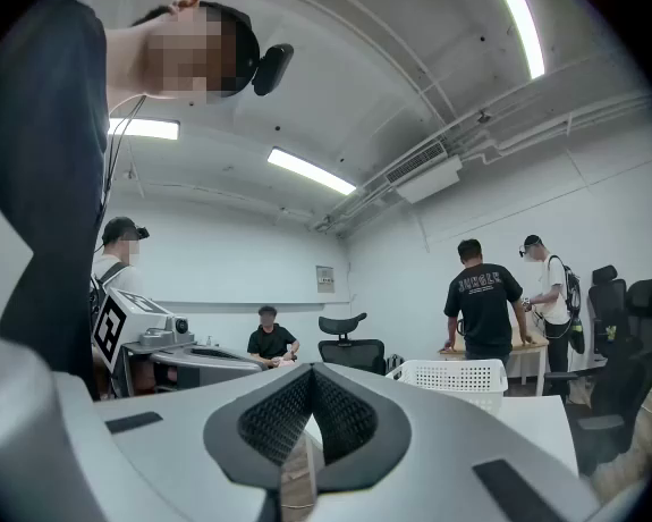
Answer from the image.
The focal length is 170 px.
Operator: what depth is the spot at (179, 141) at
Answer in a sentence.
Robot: Its depth is about 1.6 m.
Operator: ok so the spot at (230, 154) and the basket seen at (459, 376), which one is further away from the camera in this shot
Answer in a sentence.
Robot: That's the spot at (230, 154).
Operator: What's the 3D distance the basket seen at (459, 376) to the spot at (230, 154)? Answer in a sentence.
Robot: They're about 3.1 m apart.
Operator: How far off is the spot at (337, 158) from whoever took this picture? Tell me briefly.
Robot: Somewhere near 2.5 m.
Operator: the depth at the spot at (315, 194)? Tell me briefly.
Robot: Roughly 3.2 m from the viewpoint.
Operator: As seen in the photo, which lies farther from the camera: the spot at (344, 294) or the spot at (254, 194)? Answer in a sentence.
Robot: The spot at (344, 294), it's more distant.
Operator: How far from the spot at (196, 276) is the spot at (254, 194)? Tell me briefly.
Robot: Best guess: 1.6 m.
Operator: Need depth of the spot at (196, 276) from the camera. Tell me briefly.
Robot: Depth: 2.1 m.
